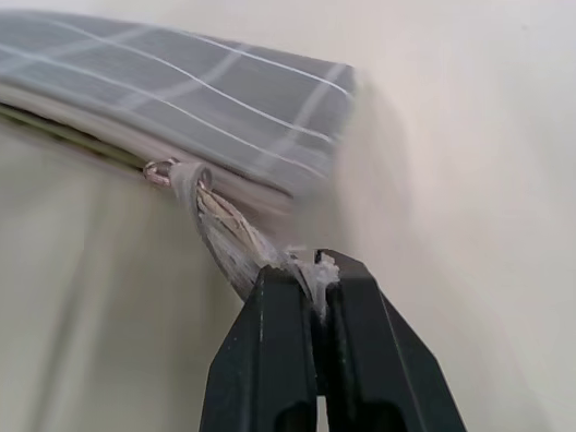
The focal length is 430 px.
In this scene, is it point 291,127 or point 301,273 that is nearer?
point 301,273

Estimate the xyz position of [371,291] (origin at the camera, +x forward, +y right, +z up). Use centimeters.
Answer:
(7.2, 1.4, -1.3)

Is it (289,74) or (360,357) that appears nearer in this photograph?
(360,357)

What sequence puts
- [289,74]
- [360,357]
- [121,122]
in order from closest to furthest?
[360,357] → [121,122] → [289,74]

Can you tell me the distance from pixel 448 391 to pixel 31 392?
0.439 feet

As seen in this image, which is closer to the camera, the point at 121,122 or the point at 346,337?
the point at 346,337

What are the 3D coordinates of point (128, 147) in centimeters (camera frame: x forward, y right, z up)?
(12.6, -4.7, 2.0)

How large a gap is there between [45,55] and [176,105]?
0.053 metres

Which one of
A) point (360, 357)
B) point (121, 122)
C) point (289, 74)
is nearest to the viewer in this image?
point (360, 357)

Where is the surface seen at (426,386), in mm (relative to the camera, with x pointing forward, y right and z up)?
(60, 20, -24)

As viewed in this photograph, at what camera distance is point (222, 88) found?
0.551ft

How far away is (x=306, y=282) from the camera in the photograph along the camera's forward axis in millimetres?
76

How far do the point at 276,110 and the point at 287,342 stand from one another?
0.117 meters

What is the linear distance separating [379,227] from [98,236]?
0.363ft

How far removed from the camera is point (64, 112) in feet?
0.423

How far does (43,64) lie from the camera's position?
146 millimetres

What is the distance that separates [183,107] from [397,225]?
84mm

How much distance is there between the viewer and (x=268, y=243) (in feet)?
0.306

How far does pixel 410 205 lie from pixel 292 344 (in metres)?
0.109

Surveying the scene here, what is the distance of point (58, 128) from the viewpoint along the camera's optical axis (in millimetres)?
131

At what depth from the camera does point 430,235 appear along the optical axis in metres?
0.149

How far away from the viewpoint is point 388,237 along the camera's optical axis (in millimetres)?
150

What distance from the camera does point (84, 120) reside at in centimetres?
12.8
